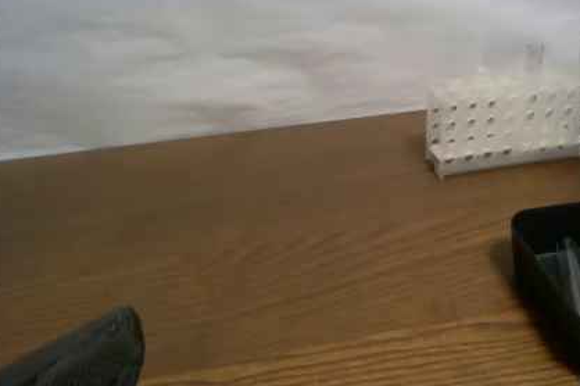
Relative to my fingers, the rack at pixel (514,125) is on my right.
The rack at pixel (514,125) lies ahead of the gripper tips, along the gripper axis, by 38.4 cm.
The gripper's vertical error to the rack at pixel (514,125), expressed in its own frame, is 9.6 cm down.
